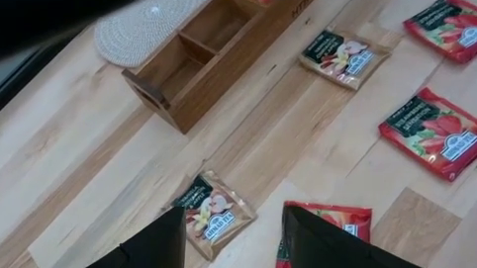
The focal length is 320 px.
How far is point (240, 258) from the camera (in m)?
0.295
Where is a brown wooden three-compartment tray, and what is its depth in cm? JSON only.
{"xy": [207, 54], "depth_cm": 36.4}
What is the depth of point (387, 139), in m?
0.299
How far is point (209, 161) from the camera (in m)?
0.345
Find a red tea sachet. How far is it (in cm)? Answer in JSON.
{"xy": [433, 130], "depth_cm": 28.5}
